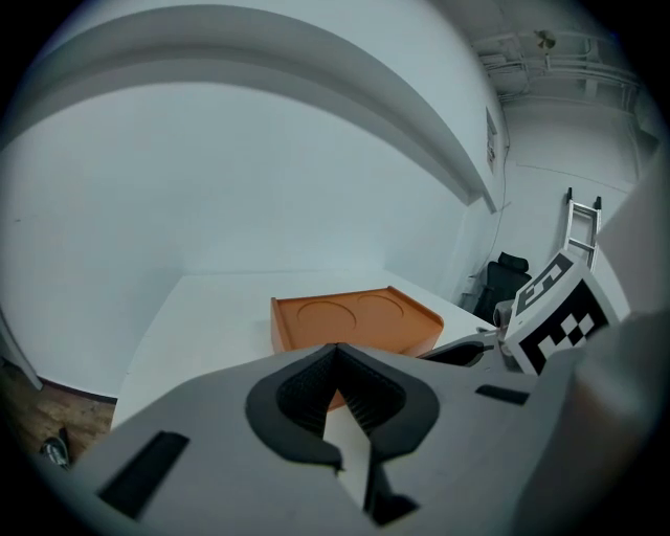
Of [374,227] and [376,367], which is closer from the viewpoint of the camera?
[376,367]

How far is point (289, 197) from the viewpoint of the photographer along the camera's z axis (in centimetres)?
46.0

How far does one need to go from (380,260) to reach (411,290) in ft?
0.797

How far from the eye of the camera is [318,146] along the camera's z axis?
44.2 cm

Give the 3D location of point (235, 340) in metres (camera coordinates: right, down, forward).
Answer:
(-0.163, 0.119, 0.218)

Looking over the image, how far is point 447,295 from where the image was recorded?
152.0cm

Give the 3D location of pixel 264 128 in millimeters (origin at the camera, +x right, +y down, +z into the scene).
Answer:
(-206, -405, 346)

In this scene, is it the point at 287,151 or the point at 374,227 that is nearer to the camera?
the point at 287,151

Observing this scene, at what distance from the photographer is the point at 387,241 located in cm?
74.4

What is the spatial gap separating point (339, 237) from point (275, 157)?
0.350 metres

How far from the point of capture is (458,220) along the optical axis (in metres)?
1.119

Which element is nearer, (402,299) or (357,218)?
(402,299)

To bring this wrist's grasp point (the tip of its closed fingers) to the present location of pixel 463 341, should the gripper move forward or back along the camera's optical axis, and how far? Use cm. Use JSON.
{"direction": "forward", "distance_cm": 3.3}

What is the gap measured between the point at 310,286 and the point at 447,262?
1.324 meters

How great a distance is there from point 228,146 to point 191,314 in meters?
0.434

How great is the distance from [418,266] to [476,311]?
3.069ft

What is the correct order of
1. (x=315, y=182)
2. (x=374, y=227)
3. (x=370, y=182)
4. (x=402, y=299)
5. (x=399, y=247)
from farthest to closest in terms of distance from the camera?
(x=399, y=247) > (x=374, y=227) > (x=370, y=182) > (x=315, y=182) > (x=402, y=299)

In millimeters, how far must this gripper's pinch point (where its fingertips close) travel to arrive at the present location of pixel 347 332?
87

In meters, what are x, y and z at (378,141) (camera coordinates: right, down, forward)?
(0.177, -0.519, 0.537)

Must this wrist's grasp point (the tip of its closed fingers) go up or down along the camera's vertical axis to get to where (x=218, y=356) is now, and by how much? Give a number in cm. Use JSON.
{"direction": "down", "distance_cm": 7.6}

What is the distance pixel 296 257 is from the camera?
539mm

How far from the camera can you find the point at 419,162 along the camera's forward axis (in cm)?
68.7

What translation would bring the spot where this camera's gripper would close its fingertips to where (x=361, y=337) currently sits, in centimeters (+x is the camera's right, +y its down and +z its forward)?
(2.5, 3.4, 7.7)

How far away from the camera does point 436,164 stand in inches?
29.91

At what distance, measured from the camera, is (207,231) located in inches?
14.60

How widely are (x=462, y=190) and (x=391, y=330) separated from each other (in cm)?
147.0

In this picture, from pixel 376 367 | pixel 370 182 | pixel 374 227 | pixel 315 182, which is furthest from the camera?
pixel 374 227
